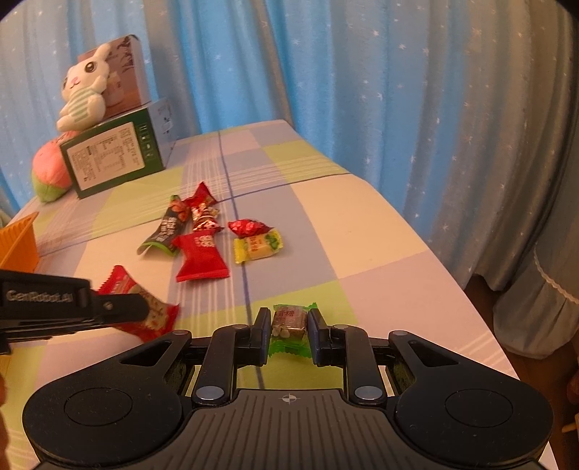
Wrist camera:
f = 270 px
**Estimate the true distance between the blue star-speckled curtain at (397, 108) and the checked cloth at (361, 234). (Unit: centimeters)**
60.7 centimeters

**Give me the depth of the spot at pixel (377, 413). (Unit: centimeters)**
4.9 centimeters

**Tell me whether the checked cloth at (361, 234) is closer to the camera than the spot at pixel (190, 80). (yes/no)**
Yes

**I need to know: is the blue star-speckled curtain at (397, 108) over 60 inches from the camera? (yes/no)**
No

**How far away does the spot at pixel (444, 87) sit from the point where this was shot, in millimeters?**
595 millimeters

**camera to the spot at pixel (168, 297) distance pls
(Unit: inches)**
8.8 inches

